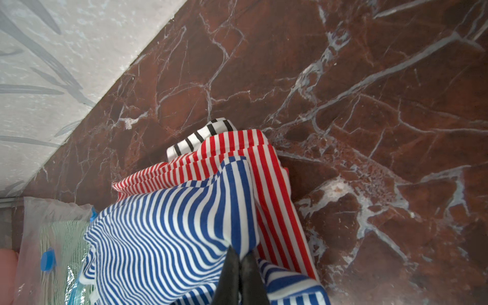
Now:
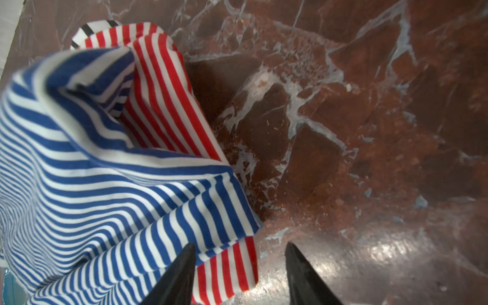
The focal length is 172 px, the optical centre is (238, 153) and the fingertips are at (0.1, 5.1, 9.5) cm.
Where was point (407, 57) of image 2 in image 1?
[461, 207]
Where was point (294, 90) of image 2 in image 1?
[366, 203]
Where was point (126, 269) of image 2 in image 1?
out of view
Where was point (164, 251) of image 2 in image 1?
out of view
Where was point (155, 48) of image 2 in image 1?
[268, 160]
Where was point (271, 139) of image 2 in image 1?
[341, 234]
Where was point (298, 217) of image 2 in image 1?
[360, 304]
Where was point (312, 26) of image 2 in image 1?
[384, 162]
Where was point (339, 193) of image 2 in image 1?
[400, 295]
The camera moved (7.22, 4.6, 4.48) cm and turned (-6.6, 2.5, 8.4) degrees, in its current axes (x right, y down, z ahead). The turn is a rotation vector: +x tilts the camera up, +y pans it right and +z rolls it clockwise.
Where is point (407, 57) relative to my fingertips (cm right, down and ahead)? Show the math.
Same point in image 1: (461, 207)
Lens distortion: small, but non-square pixels can throw off triangulation
Depth ≈ 9.1 cm
Right of the camera ≈ 9.0 cm
Down from the camera ≈ -4.8 cm
From the fingertips = (right, down, depth) − fingertips = (9.0, -4.8, 9.1) − (0.1, 5.1, 9.5) = (8.9, -9.9, -0.4) cm
Between the fingers? no
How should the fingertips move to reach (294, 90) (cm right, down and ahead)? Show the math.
Same point in image 1: (366, 203)
Lens distortion: small, but non-square pixels can throw off triangulation
Depth ≈ 11.4 cm
Right of the camera ≈ 3.8 cm
Down from the camera ≈ -3.9 cm
From the fingertips = (right, down, depth) − fingertips = (3.8, -3.9, 11.4) − (0.1, 5.1, 9.5) = (3.7, -9.0, 1.9) cm
Between the fingers? no
